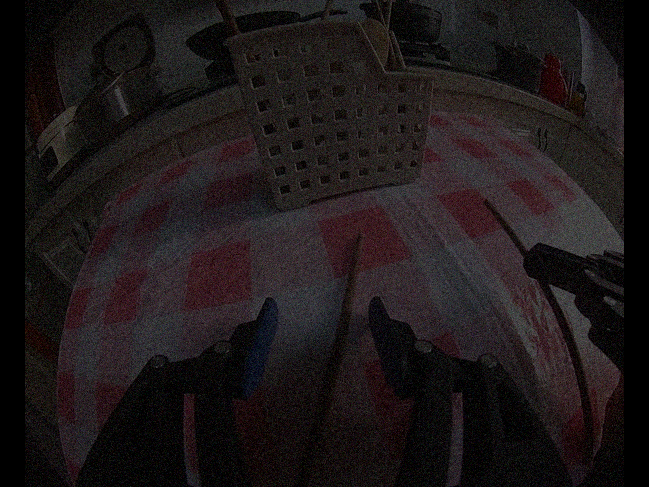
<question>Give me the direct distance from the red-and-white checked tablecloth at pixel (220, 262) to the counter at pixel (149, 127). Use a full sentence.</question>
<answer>A straight line from the red-and-white checked tablecloth at pixel (220, 262) to the counter at pixel (149, 127) would be 30.2 cm long.</answer>
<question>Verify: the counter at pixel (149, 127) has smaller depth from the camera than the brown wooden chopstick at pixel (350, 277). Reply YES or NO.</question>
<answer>NO</answer>
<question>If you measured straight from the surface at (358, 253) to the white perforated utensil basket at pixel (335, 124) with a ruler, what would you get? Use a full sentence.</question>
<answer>In the real scene, the surface at (358, 253) and the white perforated utensil basket at pixel (335, 124) are separated by 9.4 cm, point to point.</answer>
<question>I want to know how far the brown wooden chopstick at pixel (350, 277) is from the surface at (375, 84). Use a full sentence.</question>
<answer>The Euclidean distance from the brown wooden chopstick at pixel (350, 277) to the surface at (375, 84) measures 13.5 cm.</answer>
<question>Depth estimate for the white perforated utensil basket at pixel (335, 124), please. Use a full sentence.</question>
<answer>The image puts the white perforated utensil basket at pixel (335, 124) at a depth of 14.9 cm.</answer>
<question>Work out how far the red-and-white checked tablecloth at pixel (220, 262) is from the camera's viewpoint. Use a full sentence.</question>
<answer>From where the picture was taken, the red-and-white checked tablecloth at pixel (220, 262) is about 16.9 cm away.</answer>
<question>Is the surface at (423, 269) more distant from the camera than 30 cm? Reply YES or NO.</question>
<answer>NO</answer>
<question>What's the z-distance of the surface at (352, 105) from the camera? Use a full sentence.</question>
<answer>The range from the camera to the surface at (352, 105) is 14.0 cm.</answer>
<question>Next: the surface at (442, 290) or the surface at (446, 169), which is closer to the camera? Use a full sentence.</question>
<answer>Between the surface at (446, 169) and the surface at (442, 290), the nearer to the camera turns out to be the surface at (442, 290).</answer>
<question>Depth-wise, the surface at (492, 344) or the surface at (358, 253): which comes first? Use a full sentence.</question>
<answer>Depth-wise, of the surface at (492, 344) and the surface at (358, 253), the nearer is the surface at (492, 344).</answer>
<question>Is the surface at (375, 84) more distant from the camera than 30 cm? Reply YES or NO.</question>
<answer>NO</answer>
